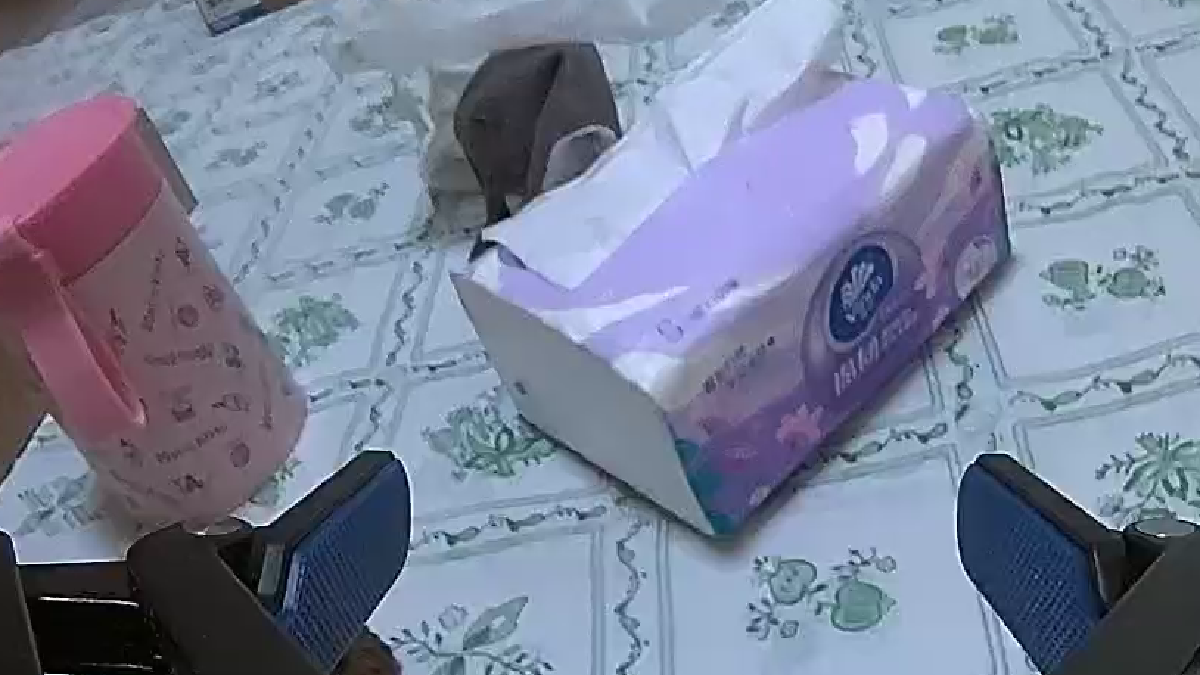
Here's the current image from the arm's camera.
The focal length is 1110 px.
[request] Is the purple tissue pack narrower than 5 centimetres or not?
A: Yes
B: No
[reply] B
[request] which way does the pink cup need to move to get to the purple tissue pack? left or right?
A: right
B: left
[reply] A
